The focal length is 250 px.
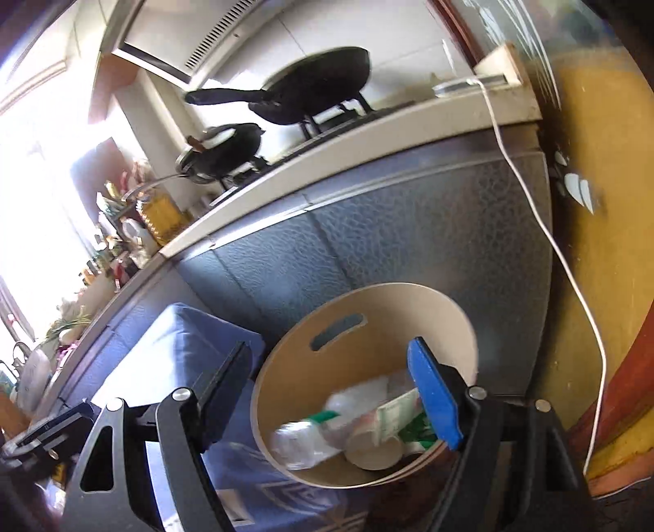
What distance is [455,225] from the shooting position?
12.17 inches

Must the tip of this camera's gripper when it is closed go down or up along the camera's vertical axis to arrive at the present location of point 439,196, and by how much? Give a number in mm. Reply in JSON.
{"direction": "up", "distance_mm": 145}

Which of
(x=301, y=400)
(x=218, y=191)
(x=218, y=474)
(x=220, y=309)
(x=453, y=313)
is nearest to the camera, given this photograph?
(x=218, y=474)

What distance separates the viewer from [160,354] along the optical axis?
307 mm

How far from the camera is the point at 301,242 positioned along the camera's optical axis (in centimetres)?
47.0

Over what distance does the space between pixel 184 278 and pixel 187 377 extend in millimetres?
792

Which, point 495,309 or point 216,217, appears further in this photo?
point 216,217

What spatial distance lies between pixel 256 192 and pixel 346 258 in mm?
201

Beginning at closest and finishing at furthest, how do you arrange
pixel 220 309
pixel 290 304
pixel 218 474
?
pixel 218 474 → pixel 290 304 → pixel 220 309

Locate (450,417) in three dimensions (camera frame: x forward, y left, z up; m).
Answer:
(0.067, -0.040, -0.046)

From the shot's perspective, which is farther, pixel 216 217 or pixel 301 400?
pixel 216 217

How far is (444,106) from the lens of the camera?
7.89 inches

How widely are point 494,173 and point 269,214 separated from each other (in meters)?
0.382

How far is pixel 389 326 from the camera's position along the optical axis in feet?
0.960

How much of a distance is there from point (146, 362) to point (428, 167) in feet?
1.651

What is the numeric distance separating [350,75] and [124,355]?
1.111 meters

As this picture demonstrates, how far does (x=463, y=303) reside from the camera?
389mm

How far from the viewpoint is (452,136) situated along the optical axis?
0.231 meters

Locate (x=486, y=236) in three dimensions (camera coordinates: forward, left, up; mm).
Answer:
(294, -216, 60)

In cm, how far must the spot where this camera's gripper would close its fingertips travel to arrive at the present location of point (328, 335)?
18.3

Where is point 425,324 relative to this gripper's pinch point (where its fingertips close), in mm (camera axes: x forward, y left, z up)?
(121, -101, -11)

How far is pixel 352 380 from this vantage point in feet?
1.018

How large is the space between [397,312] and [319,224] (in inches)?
8.48

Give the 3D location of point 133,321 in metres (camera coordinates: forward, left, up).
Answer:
(0.721, 0.739, -0.155)

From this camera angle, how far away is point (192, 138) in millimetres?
496

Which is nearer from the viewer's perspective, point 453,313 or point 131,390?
point 453,313

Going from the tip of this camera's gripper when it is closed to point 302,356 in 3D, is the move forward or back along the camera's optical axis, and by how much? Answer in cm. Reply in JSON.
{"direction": "forward", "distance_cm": 16.0}
